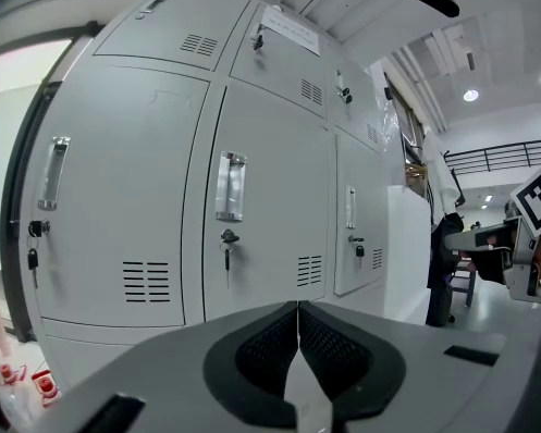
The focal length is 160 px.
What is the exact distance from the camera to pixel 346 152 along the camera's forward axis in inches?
16.22

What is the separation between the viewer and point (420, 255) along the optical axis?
1.863 ft

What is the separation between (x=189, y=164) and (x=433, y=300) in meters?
1.808

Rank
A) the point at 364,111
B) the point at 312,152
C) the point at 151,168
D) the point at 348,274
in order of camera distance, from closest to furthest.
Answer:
the point at 151,168
the point at 312,152
the point at 348,274
the point at 364,111

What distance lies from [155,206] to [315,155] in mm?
326

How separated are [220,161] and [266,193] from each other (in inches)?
3.68

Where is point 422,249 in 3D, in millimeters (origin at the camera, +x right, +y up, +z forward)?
(733, -161, 585)

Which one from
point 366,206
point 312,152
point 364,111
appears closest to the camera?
point 312,152

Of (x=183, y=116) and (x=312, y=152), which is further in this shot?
(x=312, y=152)

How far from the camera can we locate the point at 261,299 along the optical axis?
272 mm

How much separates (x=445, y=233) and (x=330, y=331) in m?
1.435

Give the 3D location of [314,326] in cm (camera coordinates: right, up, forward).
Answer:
(2.3, -6.4, 8.1)

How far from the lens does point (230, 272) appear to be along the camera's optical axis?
9.91 inches

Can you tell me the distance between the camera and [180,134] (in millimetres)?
236

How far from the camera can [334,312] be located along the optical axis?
84 millimetres

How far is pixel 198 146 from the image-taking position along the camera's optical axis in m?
0.249

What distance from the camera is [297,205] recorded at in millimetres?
323

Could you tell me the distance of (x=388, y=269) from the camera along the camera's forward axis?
472 mm

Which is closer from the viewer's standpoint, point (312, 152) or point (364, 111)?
point (312, 152)

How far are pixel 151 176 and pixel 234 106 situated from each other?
0.189 metres

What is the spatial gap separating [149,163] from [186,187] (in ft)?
0.221

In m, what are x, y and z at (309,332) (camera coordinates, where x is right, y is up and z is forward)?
(0.022, -0.070, 0.084)

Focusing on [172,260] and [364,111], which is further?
[364,111]
